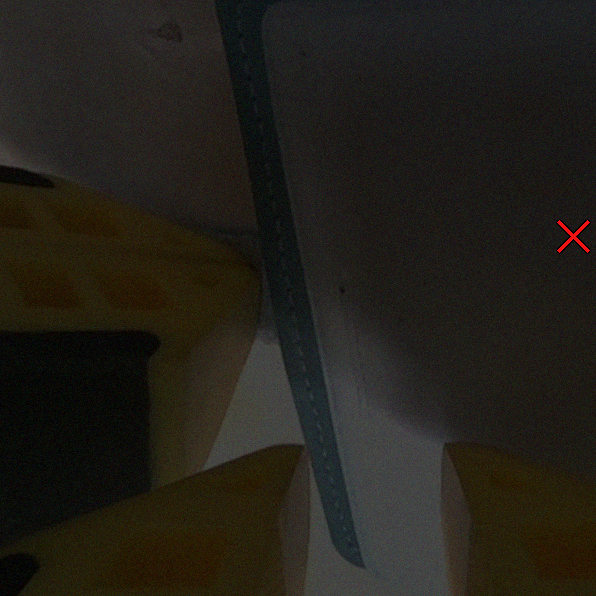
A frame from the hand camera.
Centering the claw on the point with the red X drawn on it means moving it 2 centimeters right and 4 centimeters up.
